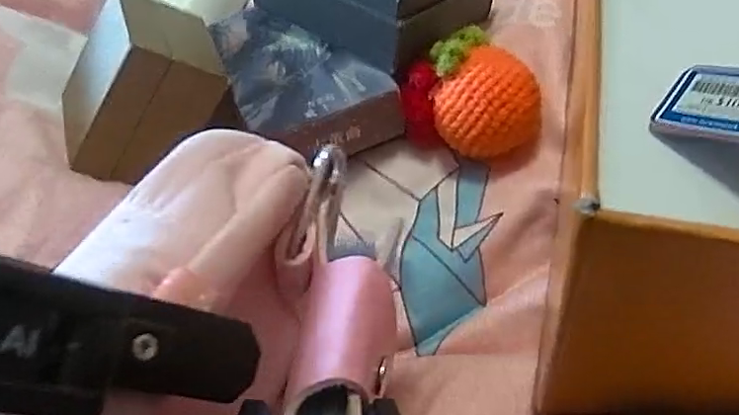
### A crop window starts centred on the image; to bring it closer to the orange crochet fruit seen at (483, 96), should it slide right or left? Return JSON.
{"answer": "right"}

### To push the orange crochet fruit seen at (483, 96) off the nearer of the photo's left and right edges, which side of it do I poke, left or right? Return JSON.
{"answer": "left"}

